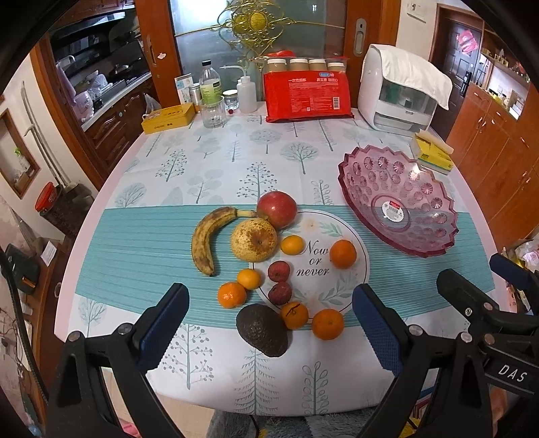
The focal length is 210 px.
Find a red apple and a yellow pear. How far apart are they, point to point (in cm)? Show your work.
Red apple: pixel (276, 209), depth ≈ 32.4 cm
Yellow pear: pixel (253, 239), depth ≈ 29.7 cm
Difference across the image ≈ 5.7 cm
Depth difference = 32.4 - 29.7 = 2.7 cm
Straight-line distance = sqrt(difference across the image^2 + depth difference^2) = sqrt(5.7^2 + 2.7^2) = 6.3 cm
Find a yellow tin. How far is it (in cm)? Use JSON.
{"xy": [168, 118], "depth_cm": 56.8}
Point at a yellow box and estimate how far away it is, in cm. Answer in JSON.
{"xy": [432, 151], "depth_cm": 43.4}
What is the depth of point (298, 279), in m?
0.32
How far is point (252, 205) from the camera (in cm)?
40.0
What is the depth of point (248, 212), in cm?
37.1
